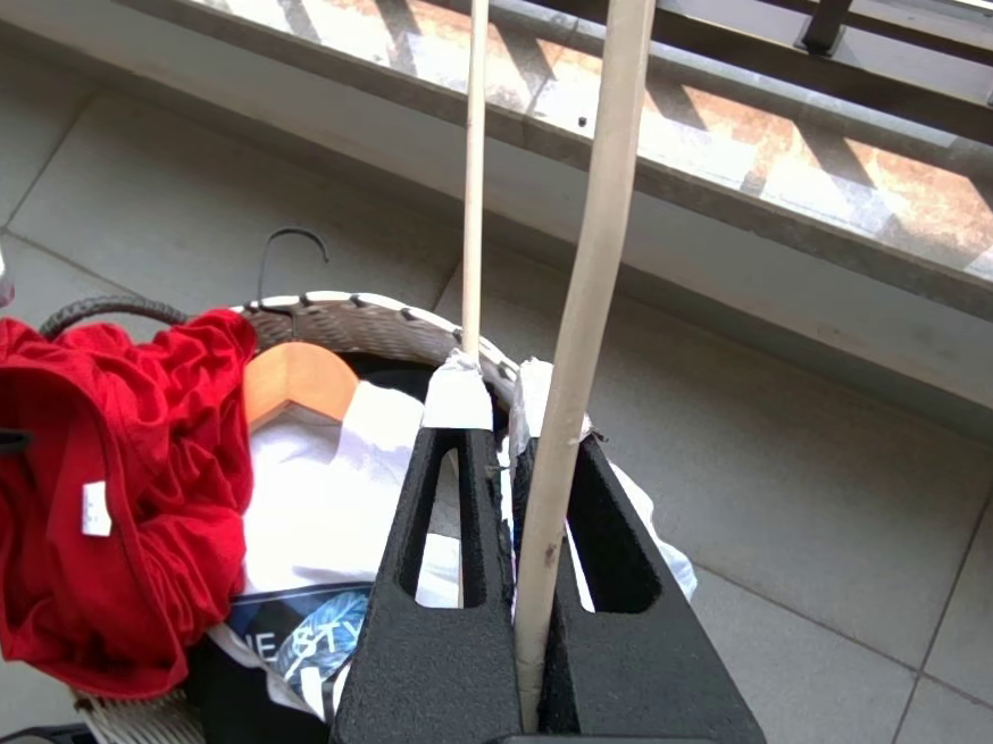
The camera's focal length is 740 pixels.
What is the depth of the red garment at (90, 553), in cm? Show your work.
True size ≈ 21.2 cm
Edge pixels: (90, 325), (90, 692)
Size in the image = 692 - 325 = 367 px
Depth = focal length × true size / size in the image = 740 × 21.2 / 367 = 42.7 cm
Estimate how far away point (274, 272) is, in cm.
89.1
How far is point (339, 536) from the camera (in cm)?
44.5
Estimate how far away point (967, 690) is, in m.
0.660
